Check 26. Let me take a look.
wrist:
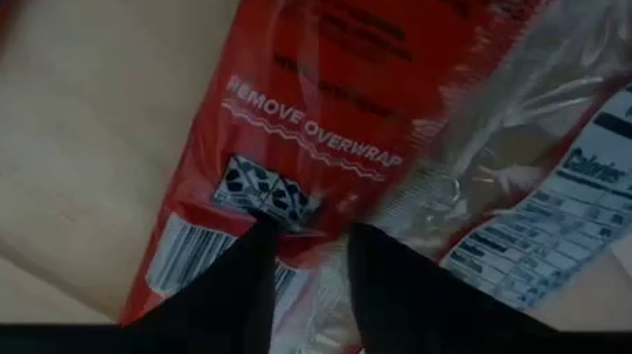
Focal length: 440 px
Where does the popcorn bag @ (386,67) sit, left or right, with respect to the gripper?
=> Right
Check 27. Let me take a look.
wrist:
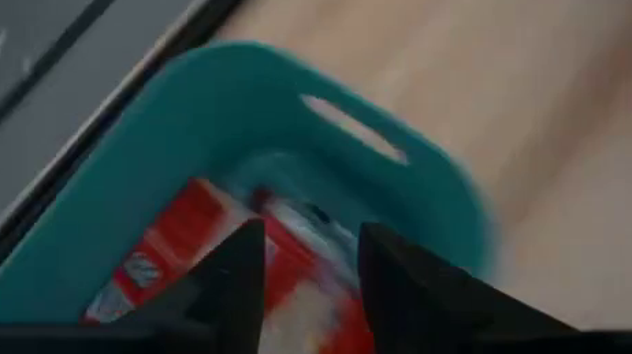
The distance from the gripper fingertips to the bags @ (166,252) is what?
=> Approximately 8.1 inches
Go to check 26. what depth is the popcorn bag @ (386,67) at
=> Approximately 3.3 inches
